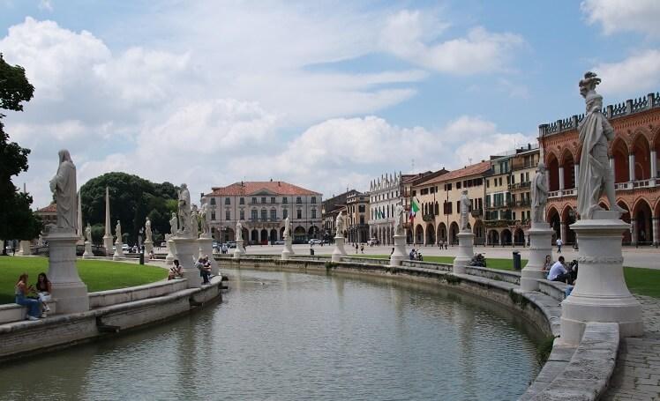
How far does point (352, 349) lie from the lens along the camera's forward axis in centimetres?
1694

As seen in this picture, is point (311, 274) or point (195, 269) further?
point (311, 274)

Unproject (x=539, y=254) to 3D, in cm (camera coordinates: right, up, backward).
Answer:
(655, -168, -2108)

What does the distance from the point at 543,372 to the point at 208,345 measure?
10884 mm

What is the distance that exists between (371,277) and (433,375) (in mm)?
27792

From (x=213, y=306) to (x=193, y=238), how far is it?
9.44 ft

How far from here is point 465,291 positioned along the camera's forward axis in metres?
29.1

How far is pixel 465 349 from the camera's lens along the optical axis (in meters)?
16.6

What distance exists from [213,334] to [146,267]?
20.6 m

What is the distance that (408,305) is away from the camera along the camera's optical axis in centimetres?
2605

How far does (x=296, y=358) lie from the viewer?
1594 cm

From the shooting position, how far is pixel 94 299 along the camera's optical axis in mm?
18391

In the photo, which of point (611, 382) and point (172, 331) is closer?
point (611, 382)

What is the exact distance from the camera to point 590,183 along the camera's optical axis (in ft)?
38.1

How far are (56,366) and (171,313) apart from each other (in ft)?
25.5

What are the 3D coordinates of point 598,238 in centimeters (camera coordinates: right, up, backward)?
(445, -63, -1119)

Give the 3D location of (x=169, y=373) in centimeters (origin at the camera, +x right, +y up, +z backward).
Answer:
(-348, -376, -1466)

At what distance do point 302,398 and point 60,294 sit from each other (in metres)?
8.08

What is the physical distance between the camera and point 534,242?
69.8 ft

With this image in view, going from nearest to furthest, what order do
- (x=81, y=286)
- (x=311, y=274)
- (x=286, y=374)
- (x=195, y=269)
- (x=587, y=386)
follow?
1. (x=587, y=386)
2. (x=286, y=374)
3. (x=81, y=286)
4. (x=195, y=269)
5. (x=311, y=274)

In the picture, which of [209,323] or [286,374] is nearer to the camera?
[286,374]

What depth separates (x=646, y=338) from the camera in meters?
11.1

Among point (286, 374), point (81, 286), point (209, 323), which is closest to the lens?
point (286, 374)
